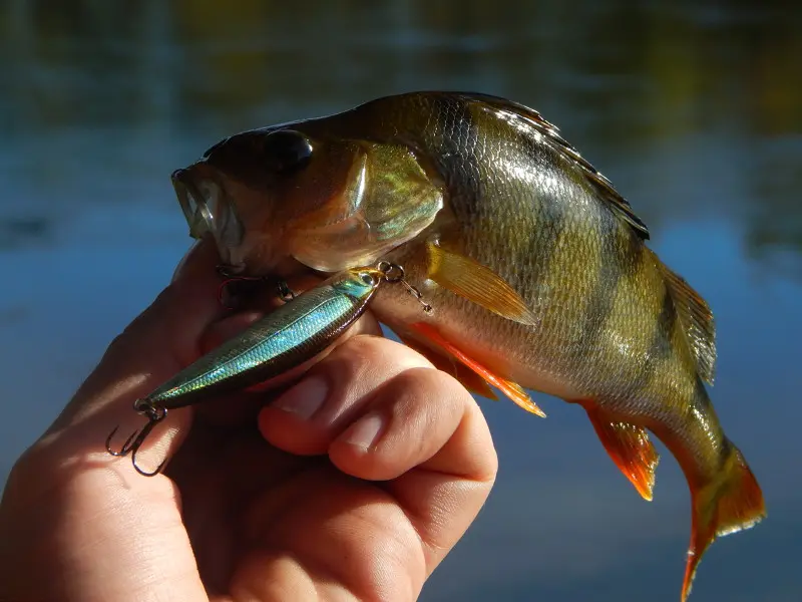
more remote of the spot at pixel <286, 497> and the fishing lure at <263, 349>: spot at pixel <286, 497>
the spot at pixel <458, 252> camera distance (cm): 33.9
